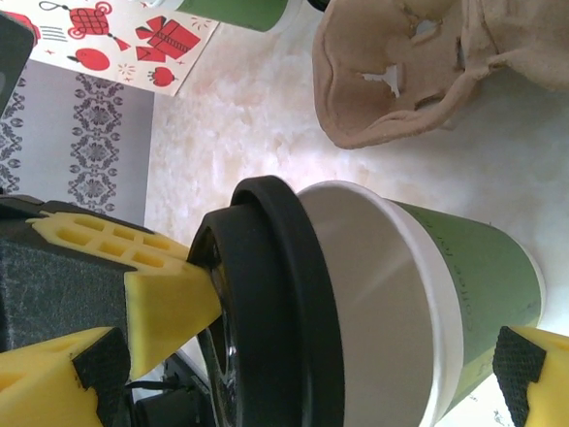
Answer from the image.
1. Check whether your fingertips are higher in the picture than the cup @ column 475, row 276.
No
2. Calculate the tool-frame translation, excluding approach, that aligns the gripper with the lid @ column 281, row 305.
Left by 0.7 centimeters, up by 1.2 centimeters
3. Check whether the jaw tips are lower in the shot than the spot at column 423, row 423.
No
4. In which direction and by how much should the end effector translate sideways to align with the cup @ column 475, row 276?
Right by 5.2 centimeters
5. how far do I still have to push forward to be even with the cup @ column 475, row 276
2.9 centimeters
